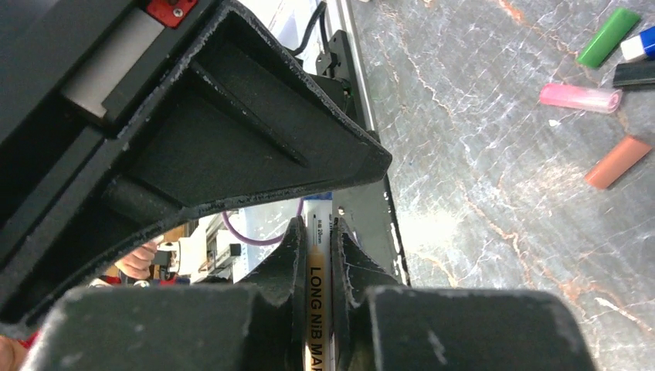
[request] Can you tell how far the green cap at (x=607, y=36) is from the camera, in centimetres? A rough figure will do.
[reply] Depth: 19 cm.
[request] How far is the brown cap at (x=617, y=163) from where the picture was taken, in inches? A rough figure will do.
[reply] Approximately 7 in.
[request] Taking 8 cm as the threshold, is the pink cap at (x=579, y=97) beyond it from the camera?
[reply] yes
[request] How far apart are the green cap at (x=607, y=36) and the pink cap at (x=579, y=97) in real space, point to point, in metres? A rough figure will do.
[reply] Estimated: 0.03 m.
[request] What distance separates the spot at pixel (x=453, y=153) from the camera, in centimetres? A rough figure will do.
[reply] That's 28 cm.
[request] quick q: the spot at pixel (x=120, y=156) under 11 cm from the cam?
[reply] yes
